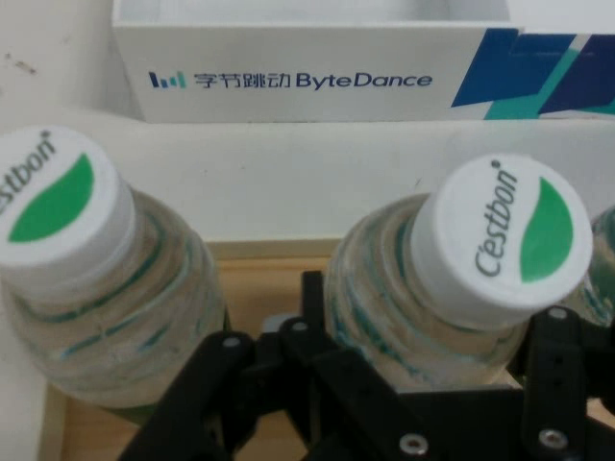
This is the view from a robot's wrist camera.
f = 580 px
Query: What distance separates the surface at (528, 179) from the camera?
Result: around 121 millimeters
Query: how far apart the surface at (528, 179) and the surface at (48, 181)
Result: around 96 millimeters
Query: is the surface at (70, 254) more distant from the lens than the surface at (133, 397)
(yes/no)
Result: no
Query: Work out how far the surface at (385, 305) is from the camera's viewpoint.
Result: around 137 millimeters
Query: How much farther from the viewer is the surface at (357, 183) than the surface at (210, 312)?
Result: around 165 millimeters
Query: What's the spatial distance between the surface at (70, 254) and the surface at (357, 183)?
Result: around 243 millimeters
